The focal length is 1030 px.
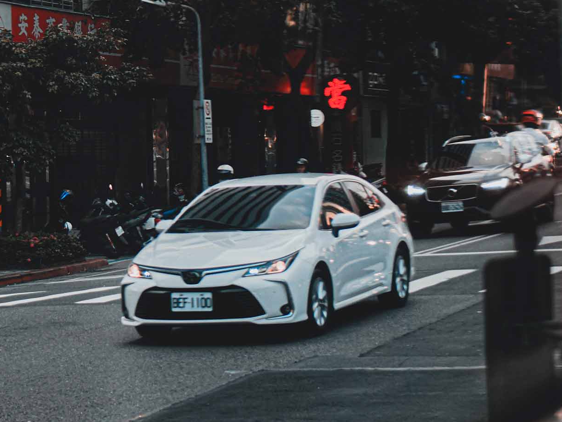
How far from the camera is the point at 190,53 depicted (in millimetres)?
30402

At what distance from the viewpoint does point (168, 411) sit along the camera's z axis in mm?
6408

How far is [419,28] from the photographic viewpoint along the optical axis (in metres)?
30.7

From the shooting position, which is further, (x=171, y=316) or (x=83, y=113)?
(x=83, y=113)

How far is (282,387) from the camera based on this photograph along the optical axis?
7012mm

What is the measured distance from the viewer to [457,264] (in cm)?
1518

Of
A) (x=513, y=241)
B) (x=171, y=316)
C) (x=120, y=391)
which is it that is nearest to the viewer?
(x=513, y=241)

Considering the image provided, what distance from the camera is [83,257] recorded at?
67.9ft

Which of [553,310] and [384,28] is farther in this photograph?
[384,28]

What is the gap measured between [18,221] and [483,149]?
9.50m

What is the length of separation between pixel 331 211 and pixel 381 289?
1156 mm

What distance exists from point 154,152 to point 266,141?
7.82 meters

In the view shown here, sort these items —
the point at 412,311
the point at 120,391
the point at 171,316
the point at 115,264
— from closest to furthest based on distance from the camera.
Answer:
the point at 120,391 → the point at 171,316 → the point at 412,311 → the point at 115,264

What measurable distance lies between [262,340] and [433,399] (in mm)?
3221

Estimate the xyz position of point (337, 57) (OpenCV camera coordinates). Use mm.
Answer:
(1876, -5071, 34084)

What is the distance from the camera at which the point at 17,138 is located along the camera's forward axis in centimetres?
2007

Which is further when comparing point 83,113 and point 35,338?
point 83,113

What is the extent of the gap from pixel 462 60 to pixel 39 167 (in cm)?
960

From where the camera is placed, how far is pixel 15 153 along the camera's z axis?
19899 mm

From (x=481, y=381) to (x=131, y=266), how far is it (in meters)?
3.90

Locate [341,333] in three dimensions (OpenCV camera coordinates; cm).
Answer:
(55, 113, 951)

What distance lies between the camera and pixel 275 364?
802 centimetres

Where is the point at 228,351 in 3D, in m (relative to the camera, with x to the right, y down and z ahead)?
(-0.45, 1.20, 8.82)
